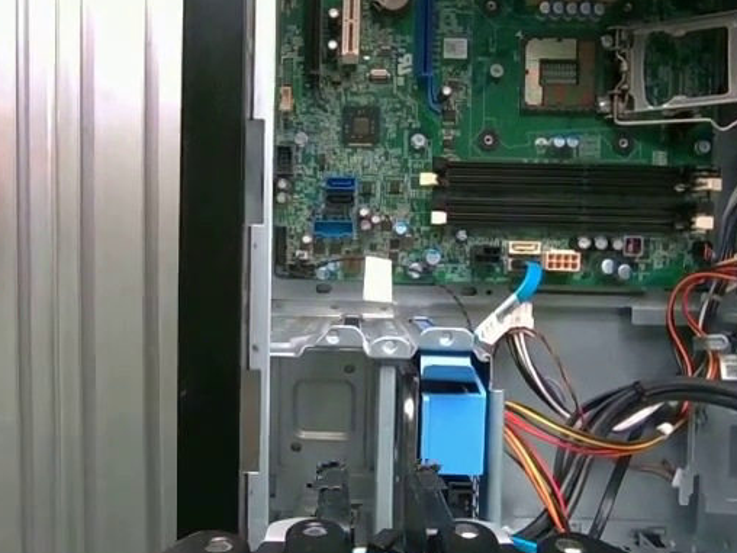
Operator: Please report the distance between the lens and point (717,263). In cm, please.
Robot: around 32.6 cm
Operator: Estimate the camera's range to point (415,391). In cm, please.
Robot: around 19.6 cm
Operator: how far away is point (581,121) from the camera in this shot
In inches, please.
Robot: around 13.1 in
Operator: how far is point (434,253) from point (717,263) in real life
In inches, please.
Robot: around 6.2 in
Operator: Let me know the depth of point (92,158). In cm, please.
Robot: around 34.6 cm
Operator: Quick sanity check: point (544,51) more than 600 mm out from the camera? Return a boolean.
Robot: false
